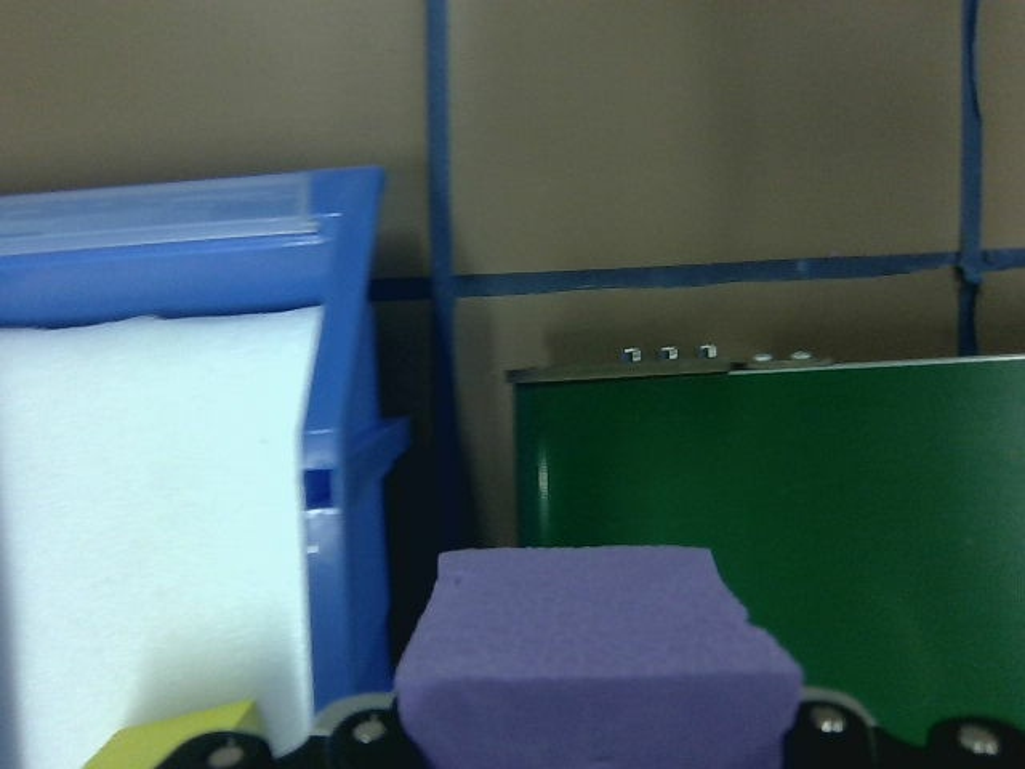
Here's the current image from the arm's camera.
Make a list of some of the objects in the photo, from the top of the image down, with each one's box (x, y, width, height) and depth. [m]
- blue plastic bin: [0, 168, 408, 542]; 0.271 m
- green board: [516, 359, 509, 383]; 0.273 m
- yellow block: [83, 700, 181, 69]; 0.300 m

